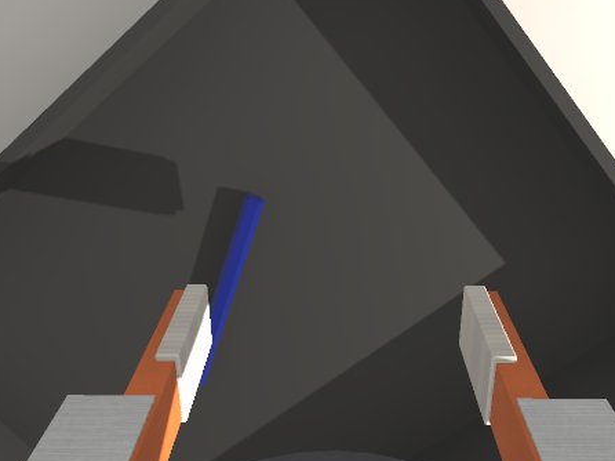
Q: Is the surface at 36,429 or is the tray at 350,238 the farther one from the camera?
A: the surface at 36,429
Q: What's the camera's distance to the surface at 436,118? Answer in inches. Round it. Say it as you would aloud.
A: eight inches
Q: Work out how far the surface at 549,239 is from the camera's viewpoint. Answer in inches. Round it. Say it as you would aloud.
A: eight inches
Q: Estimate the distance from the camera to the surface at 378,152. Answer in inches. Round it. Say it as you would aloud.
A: eight inches
